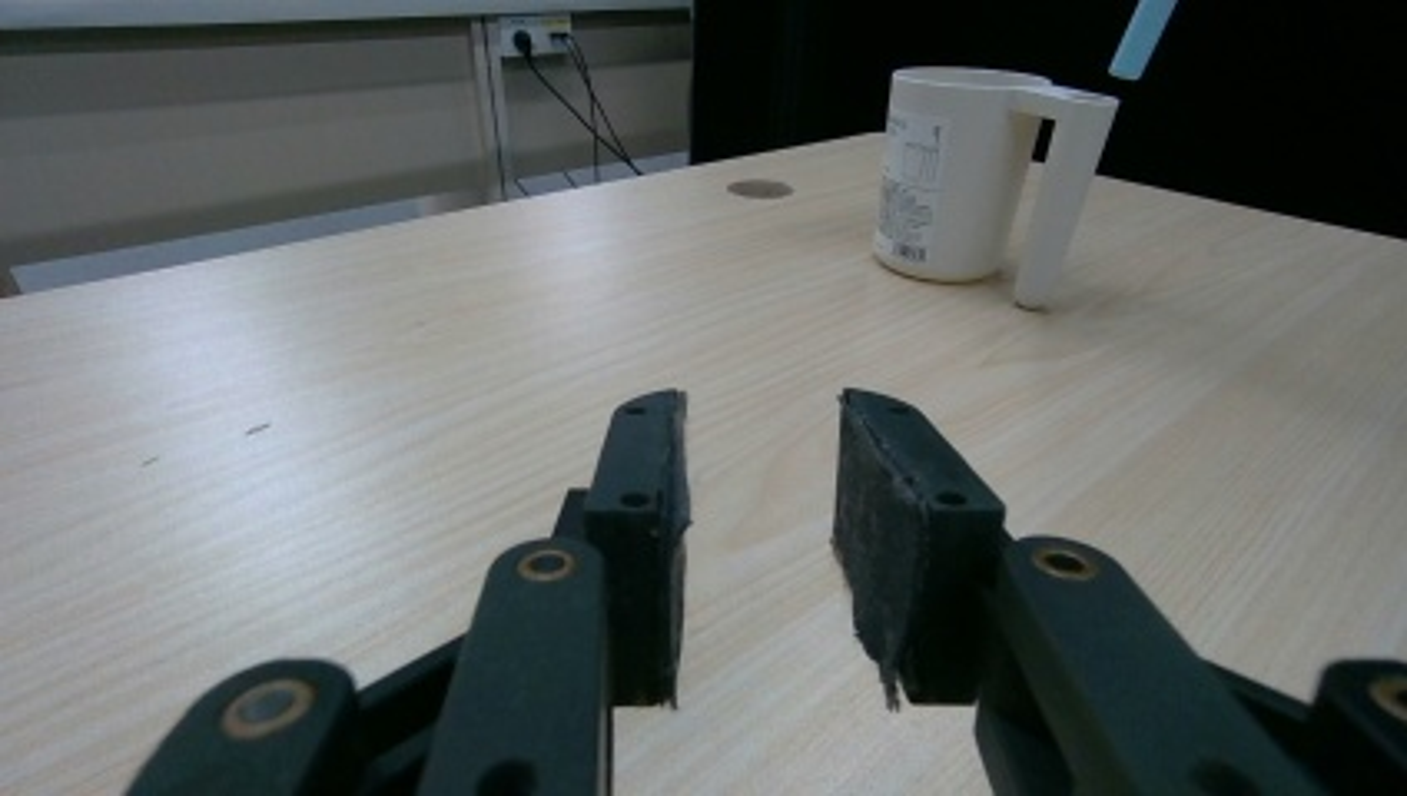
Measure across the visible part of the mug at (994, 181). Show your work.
Actual size ≈ 9.5 cm
Edges: (888, 153), (1084, 206)
Size in pixels = √((1084 − 888)² + (206 − 153)²) = 203 px
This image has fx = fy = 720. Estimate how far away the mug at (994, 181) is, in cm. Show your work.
Depth = focal length × actual size / size in pixels = 720 × 9.5 / 203 = 33.7 cm
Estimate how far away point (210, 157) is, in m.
1.360
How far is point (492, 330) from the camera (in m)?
0.324
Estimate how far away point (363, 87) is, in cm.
145.8
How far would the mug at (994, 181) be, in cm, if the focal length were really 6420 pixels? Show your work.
Depth = focal length × actual size / size in pixels = 6420 × 9.5 / 203 = 300.4 cm
